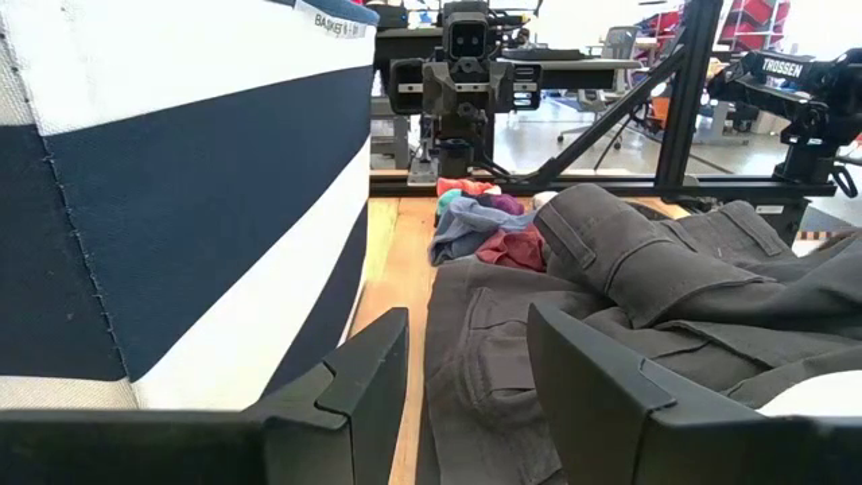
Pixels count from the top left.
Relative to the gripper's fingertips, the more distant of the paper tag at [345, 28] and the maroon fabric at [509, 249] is the maroon fabric.
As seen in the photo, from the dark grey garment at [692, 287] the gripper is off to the left.
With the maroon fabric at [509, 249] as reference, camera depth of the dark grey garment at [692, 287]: closer.
